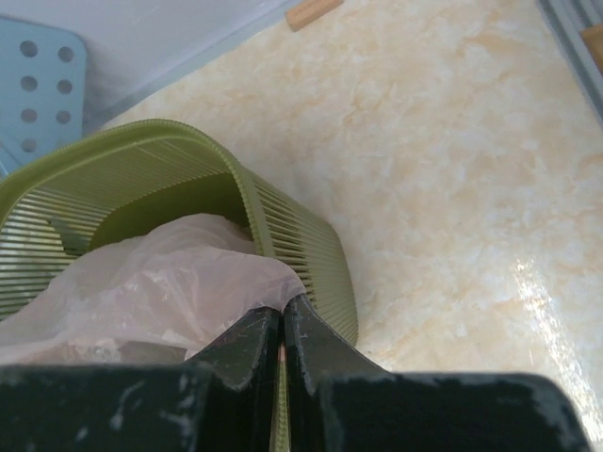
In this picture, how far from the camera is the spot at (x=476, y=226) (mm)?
Depth: 459 mm.
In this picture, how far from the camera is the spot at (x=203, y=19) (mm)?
Depth: 570 mm.
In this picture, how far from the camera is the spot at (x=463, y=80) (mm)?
Depth: 478 mm.
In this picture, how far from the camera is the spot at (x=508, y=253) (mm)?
Depth: 446 mm.
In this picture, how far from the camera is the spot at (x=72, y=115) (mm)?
Depth: 577 mm.
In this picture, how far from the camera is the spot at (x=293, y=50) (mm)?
Depth: 555 mm.
